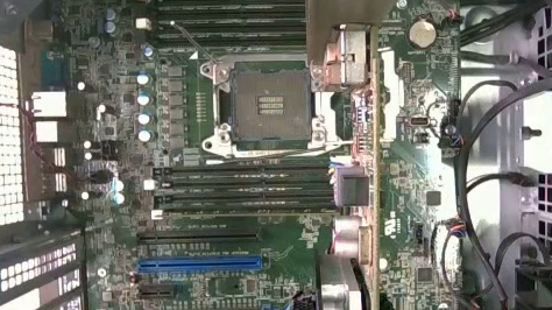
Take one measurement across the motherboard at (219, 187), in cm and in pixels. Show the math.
True size ≈ 28.0 cm
Edges: (76, 190), (452, 184)
Size in pixels = √((452 − 76)² + (190 − 184)²) = 376 px
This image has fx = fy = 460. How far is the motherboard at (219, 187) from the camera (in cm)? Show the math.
Depth = focal length × true size ÷ size in pixels = 460 × 28.0 ÷ 376 = 34.3 cm
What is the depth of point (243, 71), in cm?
33.7
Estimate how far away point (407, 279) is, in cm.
34.8
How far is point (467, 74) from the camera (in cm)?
35.3
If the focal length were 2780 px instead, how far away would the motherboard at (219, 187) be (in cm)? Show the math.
Depth = focal length × true size ÷ size in pixels = 2780 × 28.0 ÷ 376 = 207.0 cm
